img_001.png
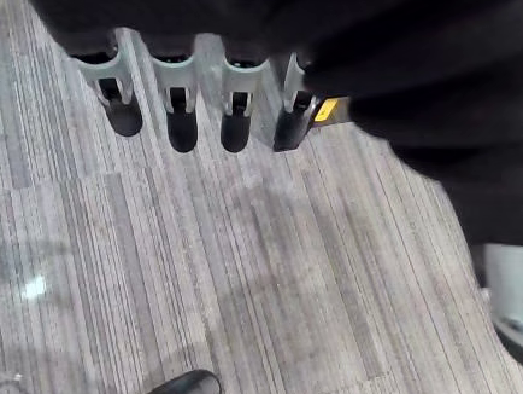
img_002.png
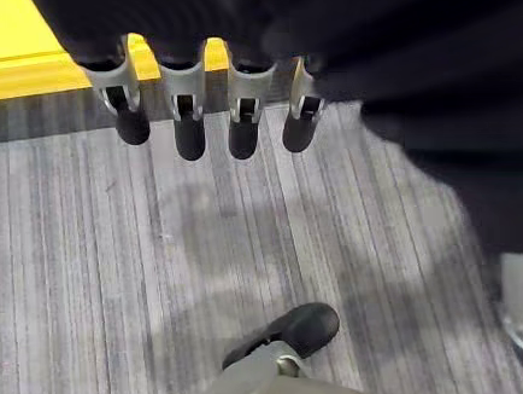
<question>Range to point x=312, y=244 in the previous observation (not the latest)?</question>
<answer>650mm</answer>
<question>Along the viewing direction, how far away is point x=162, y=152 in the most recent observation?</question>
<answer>561mm</answer>
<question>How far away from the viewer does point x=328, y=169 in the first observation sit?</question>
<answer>703mm</answer>
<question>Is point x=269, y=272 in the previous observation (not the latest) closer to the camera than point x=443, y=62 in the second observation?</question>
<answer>No</answer>
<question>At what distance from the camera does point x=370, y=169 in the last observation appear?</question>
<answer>576mm</answer>
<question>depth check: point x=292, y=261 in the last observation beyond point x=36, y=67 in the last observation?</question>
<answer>Yes</answer>
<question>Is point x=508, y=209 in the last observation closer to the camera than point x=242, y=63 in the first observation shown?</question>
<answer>Yes</answer>
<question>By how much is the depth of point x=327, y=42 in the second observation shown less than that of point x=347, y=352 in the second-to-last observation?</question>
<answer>533mm</answer>
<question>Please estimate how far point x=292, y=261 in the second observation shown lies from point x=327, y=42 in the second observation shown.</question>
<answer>470mm</answer>
